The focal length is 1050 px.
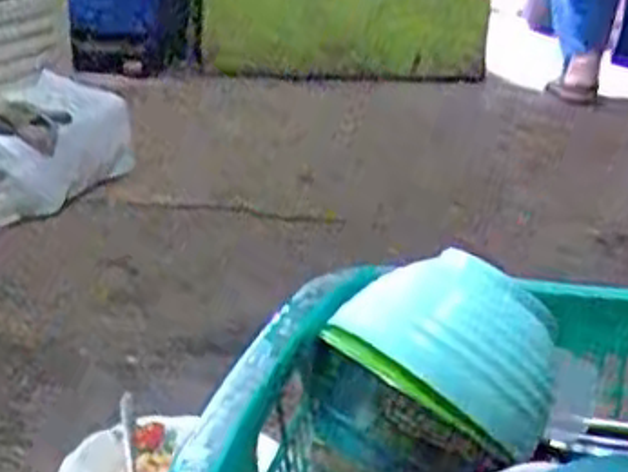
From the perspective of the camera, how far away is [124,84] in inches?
85.93

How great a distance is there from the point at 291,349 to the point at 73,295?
77.1 cm

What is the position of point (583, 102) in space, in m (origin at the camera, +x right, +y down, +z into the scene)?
(0.523, -0.258, 2.055)

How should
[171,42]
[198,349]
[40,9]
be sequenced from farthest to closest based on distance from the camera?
1. [171,42]
2. [40,9]
3. [198,349]

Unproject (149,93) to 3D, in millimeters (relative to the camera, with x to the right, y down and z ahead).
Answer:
(-334, -289, 2140)

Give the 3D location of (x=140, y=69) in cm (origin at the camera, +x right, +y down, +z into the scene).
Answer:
(-37.6, -35.9, 228.5)

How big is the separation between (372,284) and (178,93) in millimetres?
1492

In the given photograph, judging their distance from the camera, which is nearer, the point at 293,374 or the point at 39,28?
the point at 293,374

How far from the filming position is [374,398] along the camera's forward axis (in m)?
0.638

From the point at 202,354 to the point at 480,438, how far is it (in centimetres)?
60.1

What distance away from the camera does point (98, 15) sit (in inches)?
94.94

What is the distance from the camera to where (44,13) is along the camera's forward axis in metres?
1.728

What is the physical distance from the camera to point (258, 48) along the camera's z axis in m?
2.163

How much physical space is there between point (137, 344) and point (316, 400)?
607 millimetres

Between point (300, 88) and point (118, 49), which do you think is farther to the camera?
point (118, 49)

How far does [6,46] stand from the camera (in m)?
1.738

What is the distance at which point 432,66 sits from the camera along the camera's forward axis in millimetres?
1894

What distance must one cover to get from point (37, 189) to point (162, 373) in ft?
1.422

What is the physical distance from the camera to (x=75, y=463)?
2.810ft

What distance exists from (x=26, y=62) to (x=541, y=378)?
131.6 cm

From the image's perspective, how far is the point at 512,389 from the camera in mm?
639

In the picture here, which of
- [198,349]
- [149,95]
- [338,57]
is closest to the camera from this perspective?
[198,349]

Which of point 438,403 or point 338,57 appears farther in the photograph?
point 338,57
